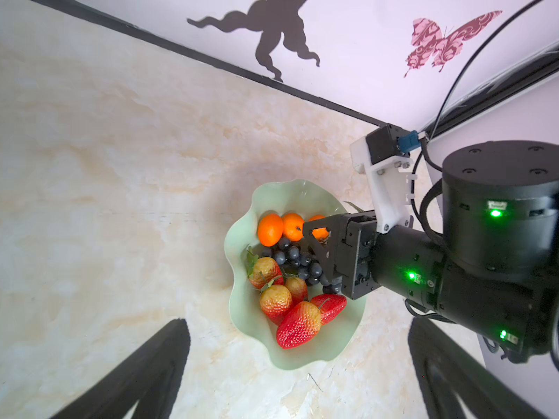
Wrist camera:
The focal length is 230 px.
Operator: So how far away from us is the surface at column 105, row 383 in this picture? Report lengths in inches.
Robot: ~2.7 in
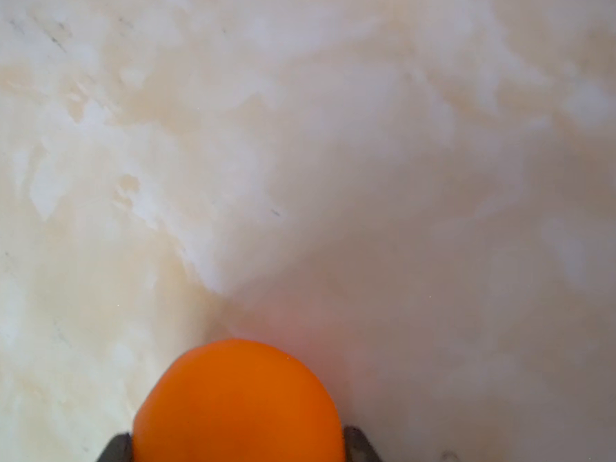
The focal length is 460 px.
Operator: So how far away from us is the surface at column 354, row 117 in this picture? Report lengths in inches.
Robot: ~3.8 in
